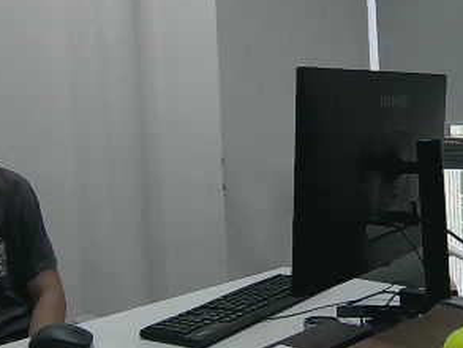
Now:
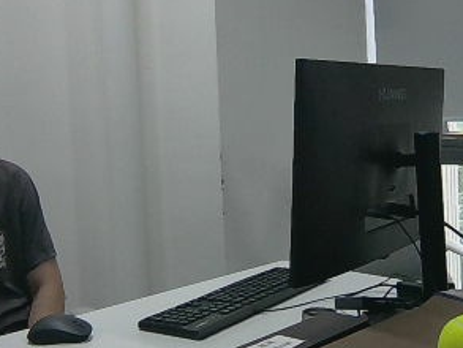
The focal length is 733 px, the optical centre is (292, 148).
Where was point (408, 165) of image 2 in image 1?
[410, 172]
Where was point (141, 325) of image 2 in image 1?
[143, 333]
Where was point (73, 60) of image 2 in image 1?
[74, 67]
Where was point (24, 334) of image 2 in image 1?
[25, 343]
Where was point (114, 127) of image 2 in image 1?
[115, 133]
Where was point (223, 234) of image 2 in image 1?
[225, 241]
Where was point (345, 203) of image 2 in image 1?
[346, 211]
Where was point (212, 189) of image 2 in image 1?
[214, 195]
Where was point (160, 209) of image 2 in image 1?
[162, 215]
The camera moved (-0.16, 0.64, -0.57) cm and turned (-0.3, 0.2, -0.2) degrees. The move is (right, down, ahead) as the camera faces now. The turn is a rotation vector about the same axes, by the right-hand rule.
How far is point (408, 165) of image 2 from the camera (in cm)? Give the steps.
Same point in image 1: (410, 172)
Lens distortion: small
With the camera's turn undone = (410, 172) rotated by (0.3, -0.2, 0.2) degrees = (407, 169)
Disparity in y = 169 − 165 = 4 px, too small to triangulate
Depth by eye ≈ 124.6 cm
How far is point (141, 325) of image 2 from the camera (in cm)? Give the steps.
Same point in image 1: (143, 333)
Lens distortion: small
With the camera's turn undone = (143, 333) rotated by (0.3, -0.2, 0.2) degrees = (140, 329)
Disparity in y = 329 − 325 = 4 px, too small to triangulate
Depth by eye ≈ 128.8 cm
